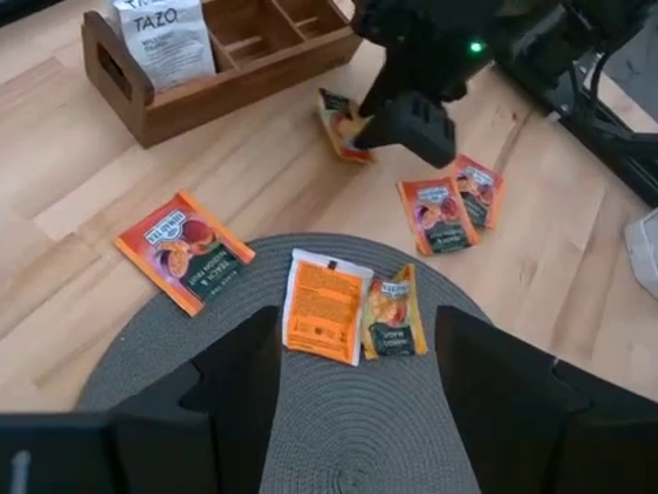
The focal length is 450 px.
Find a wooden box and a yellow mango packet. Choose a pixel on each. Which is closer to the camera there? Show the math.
Wooden box: pixel (281, 40), depth: about 39.9 cm
Yellow mango packet: pixel (394, 336), depth: about 35.3 cm
Comparison: 35.3 < 39.9
Answer: yellow mango packet
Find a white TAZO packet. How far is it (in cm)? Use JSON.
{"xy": [159, 26], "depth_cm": 30.9}
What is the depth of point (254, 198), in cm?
36.0
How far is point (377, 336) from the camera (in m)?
0.34
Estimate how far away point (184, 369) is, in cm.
7.3
